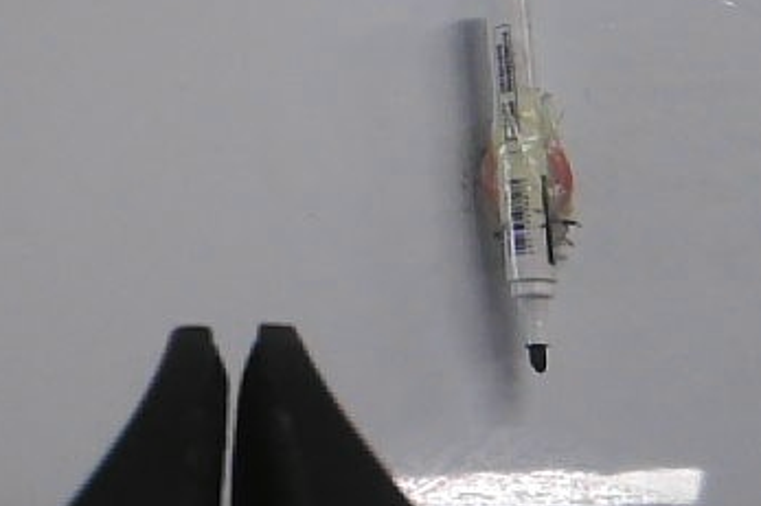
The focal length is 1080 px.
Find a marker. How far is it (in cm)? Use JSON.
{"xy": [527, 178], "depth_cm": 35.5}
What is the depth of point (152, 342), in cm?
34.6
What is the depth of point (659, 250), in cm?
34.8
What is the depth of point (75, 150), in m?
0.370
